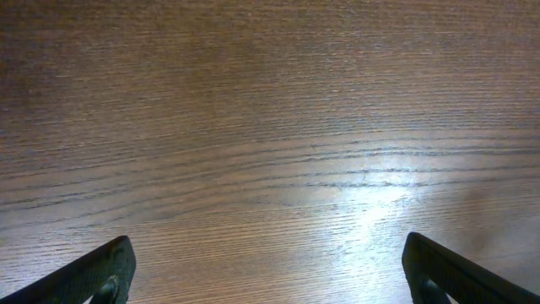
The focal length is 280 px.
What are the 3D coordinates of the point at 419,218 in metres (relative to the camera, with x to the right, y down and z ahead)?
(0.103, 0.046, 0.189)

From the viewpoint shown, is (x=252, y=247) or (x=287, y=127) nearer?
(x=287, y=127)

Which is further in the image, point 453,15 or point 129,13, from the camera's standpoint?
point 453,15

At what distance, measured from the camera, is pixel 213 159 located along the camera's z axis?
0.15m

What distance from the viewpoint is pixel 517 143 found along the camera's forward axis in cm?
18.3

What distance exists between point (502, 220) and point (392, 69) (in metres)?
0.15

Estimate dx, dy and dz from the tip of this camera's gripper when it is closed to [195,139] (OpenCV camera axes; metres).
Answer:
(-0.039, -0.040, 0.048)

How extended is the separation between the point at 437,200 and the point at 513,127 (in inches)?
2.66

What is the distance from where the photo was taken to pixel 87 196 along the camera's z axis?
143mm

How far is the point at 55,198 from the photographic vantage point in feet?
0.46

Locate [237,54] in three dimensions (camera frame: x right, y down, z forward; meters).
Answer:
(-0.016, -0.048, 0.134)

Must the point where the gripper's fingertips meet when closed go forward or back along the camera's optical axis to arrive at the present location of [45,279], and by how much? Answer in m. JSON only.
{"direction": "back", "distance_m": 0.030}

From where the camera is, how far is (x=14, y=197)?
13.7 cm

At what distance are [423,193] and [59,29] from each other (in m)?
0.22

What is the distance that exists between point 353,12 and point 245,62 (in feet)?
0.20

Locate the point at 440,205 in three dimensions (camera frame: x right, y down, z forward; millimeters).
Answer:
(118, 37, 188)

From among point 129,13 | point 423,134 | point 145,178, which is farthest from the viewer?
point 423,134

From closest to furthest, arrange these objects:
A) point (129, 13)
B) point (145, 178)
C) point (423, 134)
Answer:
point (129, 13), point (145, 178), point (423, 134)

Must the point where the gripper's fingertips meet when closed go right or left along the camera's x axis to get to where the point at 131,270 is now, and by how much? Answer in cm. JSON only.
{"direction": "left", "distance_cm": 4.7}

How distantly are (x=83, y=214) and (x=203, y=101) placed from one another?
8.9cm

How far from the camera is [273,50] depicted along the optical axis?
137 millimetres

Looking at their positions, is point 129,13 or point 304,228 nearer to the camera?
point 129,13

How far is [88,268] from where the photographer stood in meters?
0.07

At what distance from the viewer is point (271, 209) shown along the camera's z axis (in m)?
0.17

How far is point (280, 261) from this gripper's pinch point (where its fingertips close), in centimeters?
9.2

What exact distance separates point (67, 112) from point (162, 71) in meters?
0.05

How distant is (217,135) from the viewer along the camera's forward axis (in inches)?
5.71
